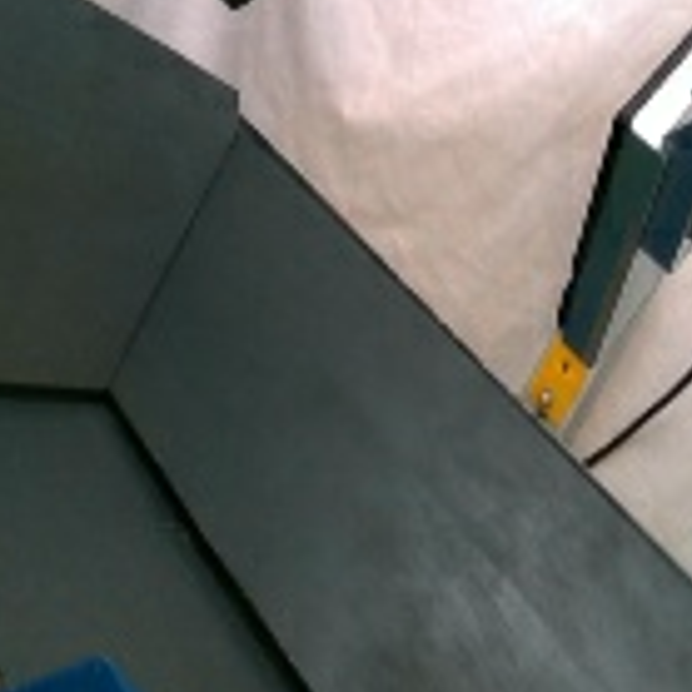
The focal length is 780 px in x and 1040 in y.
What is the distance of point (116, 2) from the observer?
0.90m

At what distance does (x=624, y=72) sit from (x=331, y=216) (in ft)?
0.78

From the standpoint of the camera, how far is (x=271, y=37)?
2.460ft

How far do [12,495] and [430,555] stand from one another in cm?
23.5

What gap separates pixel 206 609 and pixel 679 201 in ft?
1.27

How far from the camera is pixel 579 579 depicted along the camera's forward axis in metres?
0.47

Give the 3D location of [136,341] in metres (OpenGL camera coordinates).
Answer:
(-0.145, 0.003, -0.546)

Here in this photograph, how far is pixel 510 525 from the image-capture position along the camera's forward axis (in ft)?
1.58

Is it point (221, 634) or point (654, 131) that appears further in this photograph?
point (221, 634)

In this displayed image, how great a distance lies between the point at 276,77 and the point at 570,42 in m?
0.28

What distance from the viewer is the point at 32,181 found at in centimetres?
48.3

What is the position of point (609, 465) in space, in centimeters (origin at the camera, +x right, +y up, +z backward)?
(19.7, -6.7, -58.5)

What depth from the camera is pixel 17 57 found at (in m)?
0.48

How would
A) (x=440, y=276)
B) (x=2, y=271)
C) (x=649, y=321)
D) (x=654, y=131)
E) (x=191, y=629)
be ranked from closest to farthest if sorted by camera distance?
1. (x=654, y=131)
2. (x=191, y=629)
3. (x=2, y=271)
4. (x=649, y=321)
5. (x=440, y=276)

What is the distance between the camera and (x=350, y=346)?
0.55 m

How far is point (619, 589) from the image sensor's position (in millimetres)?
463

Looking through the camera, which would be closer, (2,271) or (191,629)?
(191,629)

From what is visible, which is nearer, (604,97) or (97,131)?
(97,131)

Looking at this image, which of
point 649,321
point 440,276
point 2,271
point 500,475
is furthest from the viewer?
point 440,276

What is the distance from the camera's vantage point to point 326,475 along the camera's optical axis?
1.628ft

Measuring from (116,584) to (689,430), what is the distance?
0.40 m

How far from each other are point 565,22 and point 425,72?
0.396ft

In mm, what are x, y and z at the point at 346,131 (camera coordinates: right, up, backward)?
(0, 144, -689)
